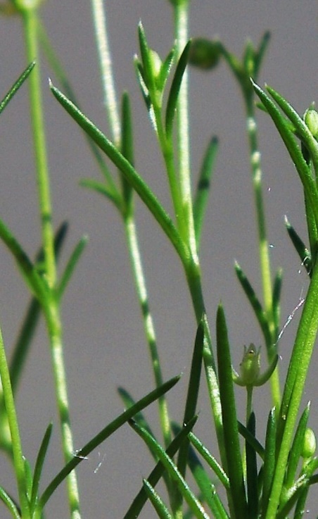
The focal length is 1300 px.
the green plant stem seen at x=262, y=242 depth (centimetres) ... 8.5
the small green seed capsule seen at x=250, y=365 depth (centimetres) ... 6.7
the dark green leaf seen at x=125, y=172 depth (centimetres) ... 6.6
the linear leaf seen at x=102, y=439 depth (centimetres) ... 6.5
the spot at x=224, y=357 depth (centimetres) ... 5.8
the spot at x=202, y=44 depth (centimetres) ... 9.7
